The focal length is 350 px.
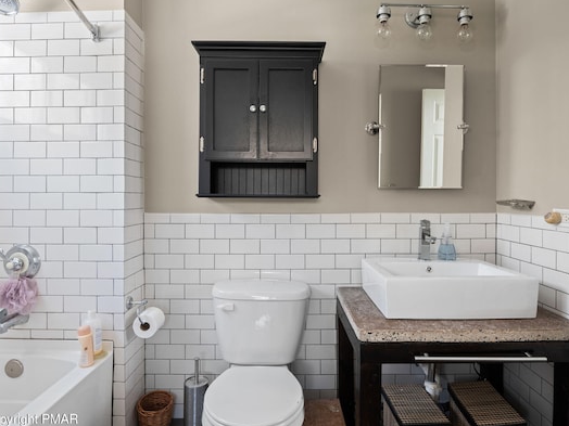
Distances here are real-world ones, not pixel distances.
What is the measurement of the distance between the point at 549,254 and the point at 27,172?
97.0 inches

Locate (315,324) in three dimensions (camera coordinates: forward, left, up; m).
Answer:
(1.93, -0.17, -0.62)

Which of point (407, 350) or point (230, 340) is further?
point (230, 340)

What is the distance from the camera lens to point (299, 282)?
188 centimetres

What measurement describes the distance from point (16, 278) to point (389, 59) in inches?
87.5

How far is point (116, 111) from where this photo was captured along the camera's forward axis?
1711mm

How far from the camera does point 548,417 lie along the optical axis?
1.55 m

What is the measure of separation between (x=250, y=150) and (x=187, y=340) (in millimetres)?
1109

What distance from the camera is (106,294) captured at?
172 centimetres

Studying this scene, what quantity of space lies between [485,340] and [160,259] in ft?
5.22

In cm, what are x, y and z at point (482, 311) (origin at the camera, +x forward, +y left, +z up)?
(139, -79, -39)

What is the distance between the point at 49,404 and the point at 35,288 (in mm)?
656

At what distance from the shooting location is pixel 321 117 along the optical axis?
1920mm

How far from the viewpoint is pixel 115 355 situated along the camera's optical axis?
1.72 meters

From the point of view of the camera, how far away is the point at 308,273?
193 cm

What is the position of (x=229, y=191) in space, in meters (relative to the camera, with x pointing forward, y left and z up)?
(1.93, 0.30, 0.12)

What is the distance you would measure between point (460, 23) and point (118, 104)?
1.80 metres

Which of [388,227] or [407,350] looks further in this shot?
[388,227]

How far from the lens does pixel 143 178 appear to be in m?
1.93

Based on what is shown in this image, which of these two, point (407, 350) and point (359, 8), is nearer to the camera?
point (407, 350)

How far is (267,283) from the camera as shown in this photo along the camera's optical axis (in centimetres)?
181
